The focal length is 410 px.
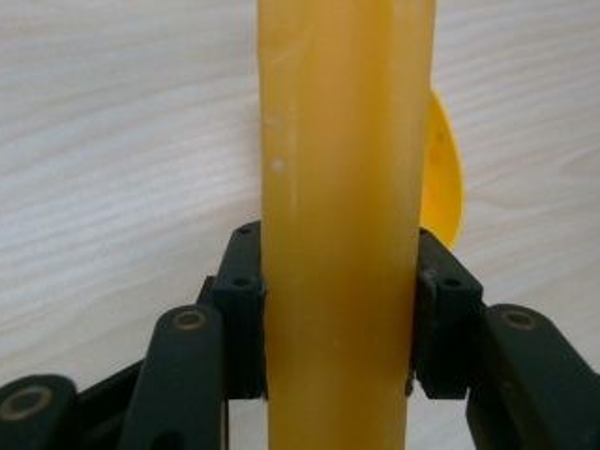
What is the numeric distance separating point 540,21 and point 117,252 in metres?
0.326

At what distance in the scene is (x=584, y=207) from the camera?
282 mm

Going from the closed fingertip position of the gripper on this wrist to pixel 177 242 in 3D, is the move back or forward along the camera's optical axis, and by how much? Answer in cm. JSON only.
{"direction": "forward", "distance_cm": 10.3}

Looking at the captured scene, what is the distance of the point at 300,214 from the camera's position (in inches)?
2.94

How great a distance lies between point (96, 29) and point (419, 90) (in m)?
0.215

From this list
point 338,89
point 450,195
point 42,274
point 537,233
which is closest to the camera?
point 338,89

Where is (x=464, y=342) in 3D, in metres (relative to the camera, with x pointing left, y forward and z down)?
(-0.031, 0.077, 0.022)

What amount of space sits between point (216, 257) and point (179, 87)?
9.8 cm

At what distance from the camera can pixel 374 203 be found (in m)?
0.074

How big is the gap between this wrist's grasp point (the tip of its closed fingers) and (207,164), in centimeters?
13.4

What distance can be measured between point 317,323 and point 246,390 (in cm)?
2.0

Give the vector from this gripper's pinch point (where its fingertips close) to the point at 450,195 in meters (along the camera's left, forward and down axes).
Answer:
(-0.081, 0.130, -0.025)

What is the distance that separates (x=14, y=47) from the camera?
20.9cm

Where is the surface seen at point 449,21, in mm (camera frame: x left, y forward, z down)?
(-101, 276, -138)

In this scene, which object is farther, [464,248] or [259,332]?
[464,248]

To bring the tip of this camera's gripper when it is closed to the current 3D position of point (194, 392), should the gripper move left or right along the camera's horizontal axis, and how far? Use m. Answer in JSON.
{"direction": "left", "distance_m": 0.023}

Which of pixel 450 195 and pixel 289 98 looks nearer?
pixel 289 98

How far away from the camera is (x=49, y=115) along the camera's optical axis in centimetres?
20.9

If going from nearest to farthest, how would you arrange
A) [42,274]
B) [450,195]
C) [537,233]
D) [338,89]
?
[338,89] → [42,274] → [450,195] → [537,233]

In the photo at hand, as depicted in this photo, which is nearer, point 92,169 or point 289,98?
point 289,98

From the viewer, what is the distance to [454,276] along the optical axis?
0.079 m

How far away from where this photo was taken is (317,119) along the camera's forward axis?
0.231 feet

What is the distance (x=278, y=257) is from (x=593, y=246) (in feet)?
0.946

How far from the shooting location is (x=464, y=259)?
255mm

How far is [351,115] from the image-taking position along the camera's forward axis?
0.228 feet

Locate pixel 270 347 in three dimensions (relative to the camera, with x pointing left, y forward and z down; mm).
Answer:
(6, 83, 25)
